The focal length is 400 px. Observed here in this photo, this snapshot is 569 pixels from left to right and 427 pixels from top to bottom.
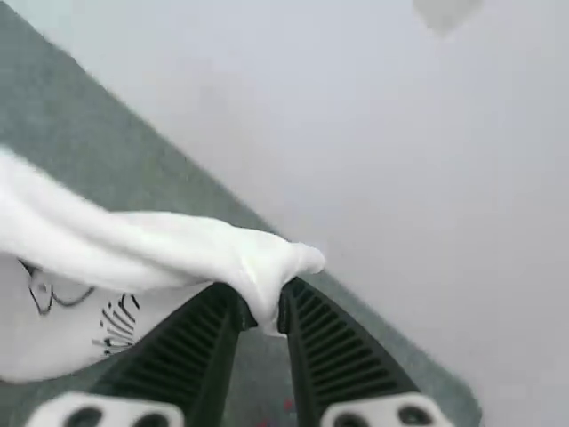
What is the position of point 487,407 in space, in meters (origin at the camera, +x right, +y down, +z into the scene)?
(0.329, 0.328, 0.680)

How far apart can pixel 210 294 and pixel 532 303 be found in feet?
1.78

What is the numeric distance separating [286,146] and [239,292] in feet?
1.32

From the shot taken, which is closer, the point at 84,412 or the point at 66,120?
the point at 84,412

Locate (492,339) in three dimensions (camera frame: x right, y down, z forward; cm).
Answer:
(29.0, 18.2, 58.5)

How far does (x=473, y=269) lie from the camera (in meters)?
0.52

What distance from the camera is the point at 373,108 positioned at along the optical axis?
1.473ft

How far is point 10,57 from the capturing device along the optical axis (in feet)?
1.55

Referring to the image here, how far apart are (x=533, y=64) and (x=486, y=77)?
1.61 inches

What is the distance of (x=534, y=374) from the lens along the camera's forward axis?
23.67 inches

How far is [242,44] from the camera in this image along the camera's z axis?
0.45m

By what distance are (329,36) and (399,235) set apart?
26.1cm

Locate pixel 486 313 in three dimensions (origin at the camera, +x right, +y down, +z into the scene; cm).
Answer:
(26.9, 13.8, 55.9)

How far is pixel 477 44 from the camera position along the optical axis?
1.253 feet

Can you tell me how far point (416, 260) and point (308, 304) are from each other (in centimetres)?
46.1

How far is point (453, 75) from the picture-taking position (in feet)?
1.33

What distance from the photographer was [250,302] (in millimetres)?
120

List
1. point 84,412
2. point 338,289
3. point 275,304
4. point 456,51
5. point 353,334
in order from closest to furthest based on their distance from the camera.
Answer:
point 84,412 < point 353,334 < point 275,304 < point 456,51 < point 338,289

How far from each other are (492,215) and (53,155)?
1.655ft

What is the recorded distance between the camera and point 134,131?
0.53 metres

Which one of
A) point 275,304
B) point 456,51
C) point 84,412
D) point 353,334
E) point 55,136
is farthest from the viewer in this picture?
point 55,136

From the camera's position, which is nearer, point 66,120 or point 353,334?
point 353,334

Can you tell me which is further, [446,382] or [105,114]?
[446,382]
